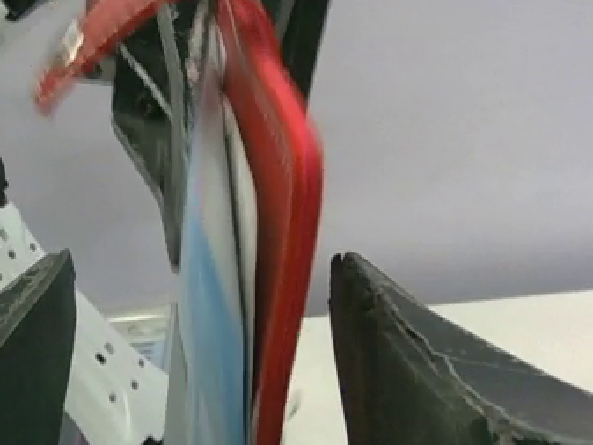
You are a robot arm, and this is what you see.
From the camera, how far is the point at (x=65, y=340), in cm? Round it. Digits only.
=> 13
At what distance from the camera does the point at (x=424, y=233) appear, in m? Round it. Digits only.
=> 0.82
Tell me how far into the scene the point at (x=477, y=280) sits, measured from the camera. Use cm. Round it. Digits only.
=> 86
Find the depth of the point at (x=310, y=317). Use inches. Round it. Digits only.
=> 33
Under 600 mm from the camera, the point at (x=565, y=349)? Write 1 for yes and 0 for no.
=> 0
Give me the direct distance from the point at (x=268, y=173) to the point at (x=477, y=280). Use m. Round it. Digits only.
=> 0.78
